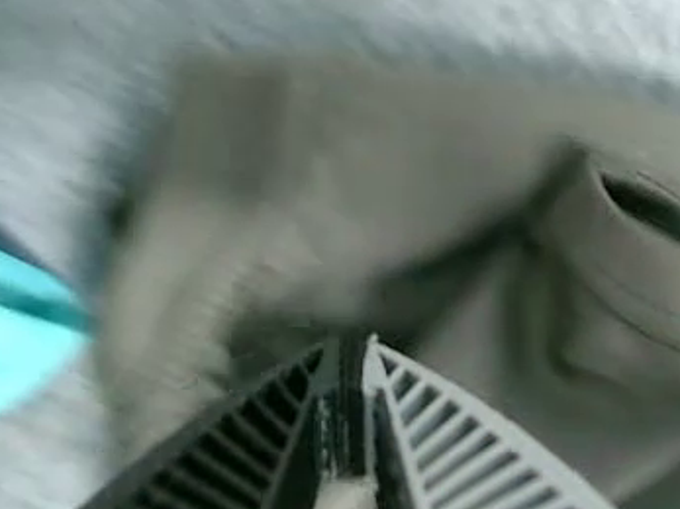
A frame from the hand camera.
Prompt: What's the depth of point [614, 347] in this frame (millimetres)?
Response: 153 millimetres.

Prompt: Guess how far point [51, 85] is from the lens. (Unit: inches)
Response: 6.5 inches.

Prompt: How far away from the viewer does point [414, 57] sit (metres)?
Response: 0.169 metres.

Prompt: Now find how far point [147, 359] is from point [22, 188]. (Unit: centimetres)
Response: 4.2 centimetres.

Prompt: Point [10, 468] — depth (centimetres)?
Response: 17.7 centimetres.

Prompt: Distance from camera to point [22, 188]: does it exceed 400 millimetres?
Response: No.

